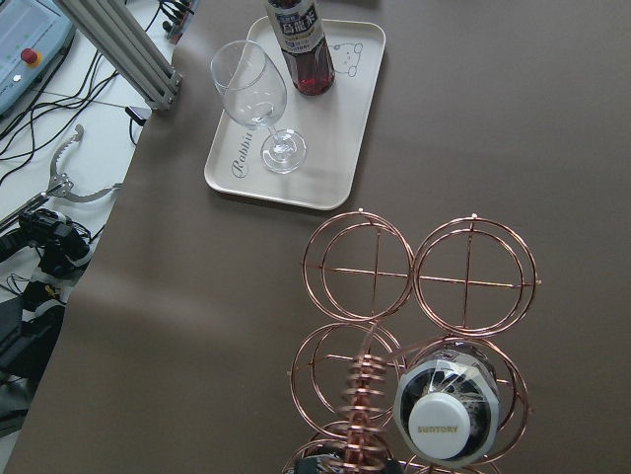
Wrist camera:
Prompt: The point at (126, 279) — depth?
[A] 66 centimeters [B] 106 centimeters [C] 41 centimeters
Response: [A] 66 centimeters

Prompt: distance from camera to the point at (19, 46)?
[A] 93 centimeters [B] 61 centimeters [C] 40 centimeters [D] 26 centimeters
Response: [A] 93 centimeters

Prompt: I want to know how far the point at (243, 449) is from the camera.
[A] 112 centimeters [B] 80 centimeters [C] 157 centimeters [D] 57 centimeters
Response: [D] 57 centimeters

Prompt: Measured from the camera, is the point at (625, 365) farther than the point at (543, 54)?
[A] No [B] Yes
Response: [A] No

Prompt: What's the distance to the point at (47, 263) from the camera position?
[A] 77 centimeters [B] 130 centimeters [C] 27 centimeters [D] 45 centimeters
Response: [A] 77 centimeters

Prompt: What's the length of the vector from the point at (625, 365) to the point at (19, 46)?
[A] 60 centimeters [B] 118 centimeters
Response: [B] 118 centimeters

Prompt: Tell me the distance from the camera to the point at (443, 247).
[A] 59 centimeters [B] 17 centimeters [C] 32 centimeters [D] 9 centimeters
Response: [A] 59 centimeters

